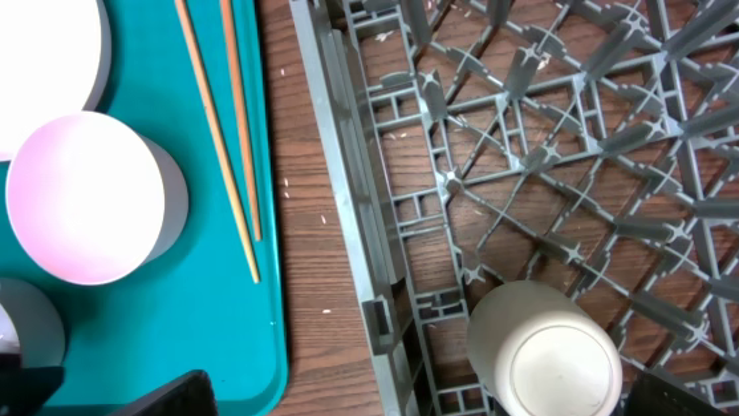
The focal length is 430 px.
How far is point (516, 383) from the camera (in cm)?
18.3
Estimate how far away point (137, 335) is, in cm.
35.0
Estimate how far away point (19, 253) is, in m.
0.357
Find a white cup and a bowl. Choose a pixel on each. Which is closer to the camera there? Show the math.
White cup: pixel (544, 356), depth ~ 18.3 cm
Bowl: pixel (96, 185), depth ~ 33.5 cm
Comparison: 18.3 < 33.5
Answer: white cup
